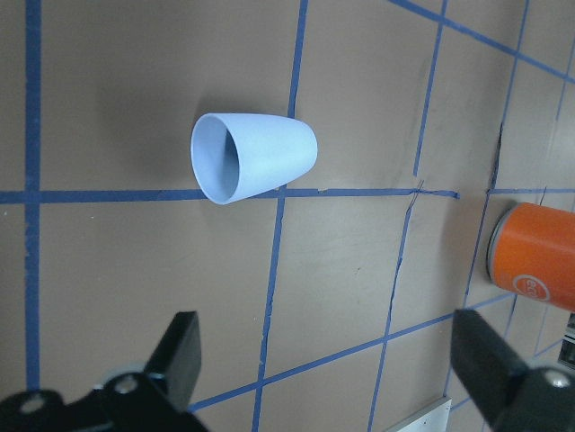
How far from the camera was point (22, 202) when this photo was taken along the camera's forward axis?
12.36 inches

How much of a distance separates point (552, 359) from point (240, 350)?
1199 mm

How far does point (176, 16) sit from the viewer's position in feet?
1.16

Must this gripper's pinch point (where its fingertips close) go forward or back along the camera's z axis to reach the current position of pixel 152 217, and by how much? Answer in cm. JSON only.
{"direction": "forward", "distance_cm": 22.2}

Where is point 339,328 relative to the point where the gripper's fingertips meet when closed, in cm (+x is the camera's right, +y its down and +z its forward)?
(5.1, 12.2, 43.2)

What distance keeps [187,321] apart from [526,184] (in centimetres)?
90.9

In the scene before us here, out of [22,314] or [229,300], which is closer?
[22,314]

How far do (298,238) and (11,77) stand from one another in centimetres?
31.6

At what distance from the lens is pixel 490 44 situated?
663 mm

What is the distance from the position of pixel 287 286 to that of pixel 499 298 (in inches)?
24.66

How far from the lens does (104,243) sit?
1.181ft

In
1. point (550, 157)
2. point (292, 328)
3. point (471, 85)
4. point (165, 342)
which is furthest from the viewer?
point (550, 157)

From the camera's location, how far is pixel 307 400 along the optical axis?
1.916ft

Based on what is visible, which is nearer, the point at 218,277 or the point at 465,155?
the point at 218,277

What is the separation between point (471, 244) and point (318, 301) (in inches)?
14.99

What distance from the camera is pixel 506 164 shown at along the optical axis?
793mm

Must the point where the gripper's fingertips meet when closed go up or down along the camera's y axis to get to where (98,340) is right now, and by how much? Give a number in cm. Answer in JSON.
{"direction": "down", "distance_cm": 7.4}

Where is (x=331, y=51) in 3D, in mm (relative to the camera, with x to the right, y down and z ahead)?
(40, -181, 467)

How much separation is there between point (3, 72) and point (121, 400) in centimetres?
29.1

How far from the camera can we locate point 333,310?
1.880ft

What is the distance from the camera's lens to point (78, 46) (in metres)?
0.31

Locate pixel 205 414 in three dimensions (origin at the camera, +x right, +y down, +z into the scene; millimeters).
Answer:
(-101, 226, 475)

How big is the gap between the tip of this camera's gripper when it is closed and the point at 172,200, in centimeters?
26.7

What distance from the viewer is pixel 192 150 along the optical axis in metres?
0.38

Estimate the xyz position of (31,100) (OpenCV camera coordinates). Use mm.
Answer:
(-191, -83, 304)

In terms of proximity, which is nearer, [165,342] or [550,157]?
[165,342]

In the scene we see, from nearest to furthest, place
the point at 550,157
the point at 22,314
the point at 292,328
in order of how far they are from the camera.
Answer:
the point at 22,314
the point at 292,328
the point at 550,157
